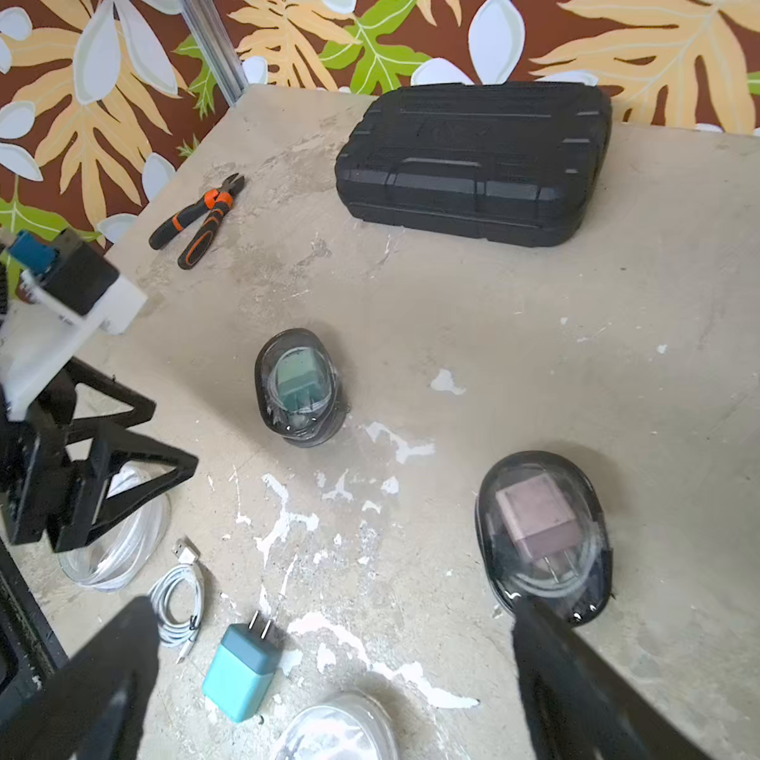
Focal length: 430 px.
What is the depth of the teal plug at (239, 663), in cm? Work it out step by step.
Physical size ≈ 4.5 cm
Edges: (216, 653), (271, 678)
Size in pixels = sqrt((271 - 216)^2 + (678 - 653)^2) = 60 px
Distance from the camera = focal length * physical size / size in pixels = 430 * 4.5 / 60 = 32.2 cm
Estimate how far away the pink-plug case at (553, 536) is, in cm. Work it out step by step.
Physical size ≈ 7.9 cm
Edges: (482, 556), (605, 523)
Size in pixels = sqrt((605 - 482)^2 + (556 - 523)^2) = 127 px
Distance from the camera = focal length * physical size / size in pixels = 430 * 7.9 / 127 = 26.7 cm
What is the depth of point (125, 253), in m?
0.641
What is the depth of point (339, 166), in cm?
45.6
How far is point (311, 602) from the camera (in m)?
0.337
